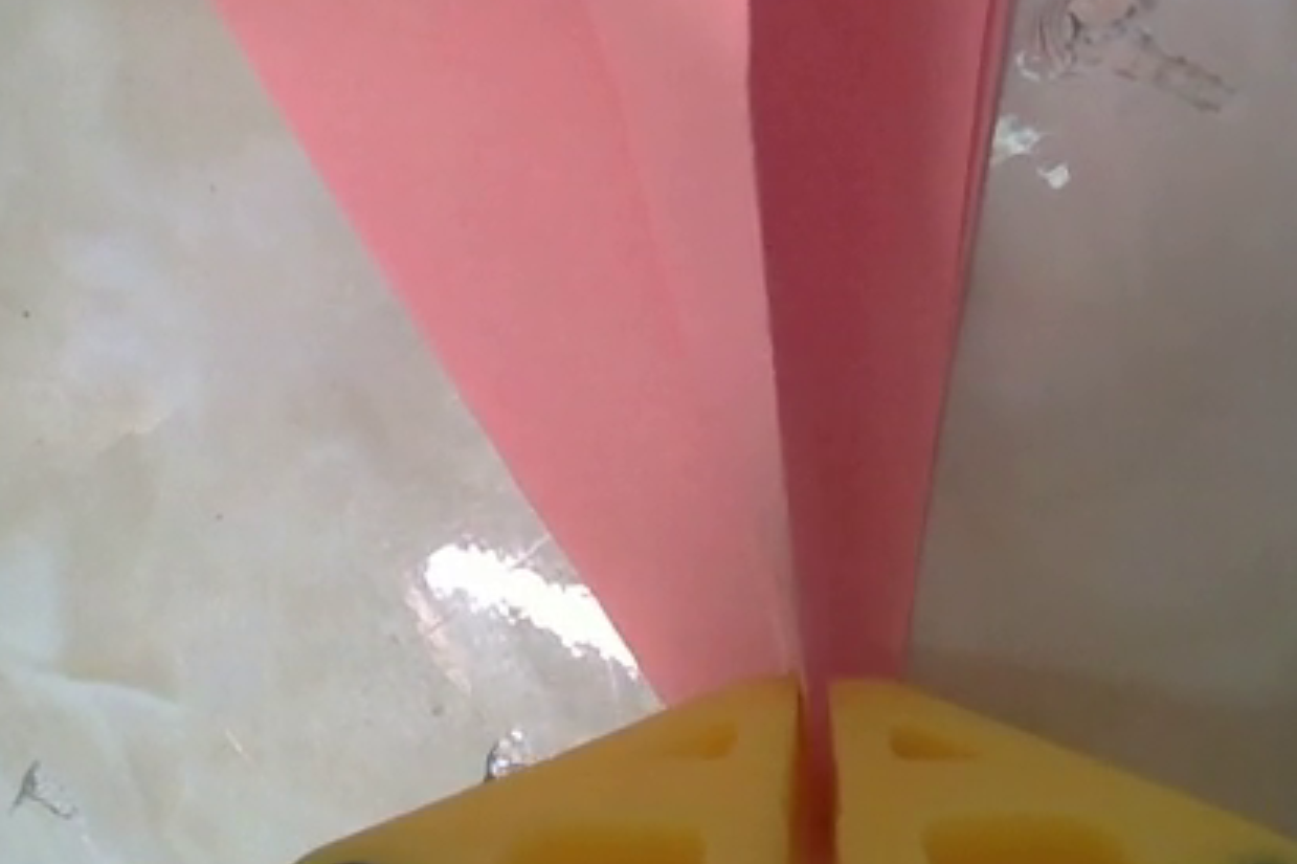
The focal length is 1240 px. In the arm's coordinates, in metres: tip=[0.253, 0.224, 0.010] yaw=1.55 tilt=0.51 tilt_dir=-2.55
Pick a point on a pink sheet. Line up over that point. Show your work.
Pink sheet: at (648, 155)
Going straight down, the gripper lands at: (833, 723)
Gap right in the picture ≈ -0.015 m
Gap up in the picture ≈ 0.045 m
Picture right, in the arm's axes = (cos(yaw), sin(yaw)) = (cos(1.55), sin(1.55)) = (0.021, 1.000)
Picture up, in the arm's axes = (-sin(yaw), cos(yaw)) = (-1.000, 0.021)
Move = gap right · picture right + gap up · picture up = -0.015 · (0.021, 1.000) + 0.045 · (-1.000, 0.021) = (-0.045, -0.014) m
Goal = tip + move = (0.253, 0.224) + (-0.045, -0.014) = (0.208, 0.210) m
Length of the move = √((-0.045)² + (-0.014)²) = 0.047 m
Lined up before moving (within 0.02 m)? 0.047 ≥ 0.02, so no
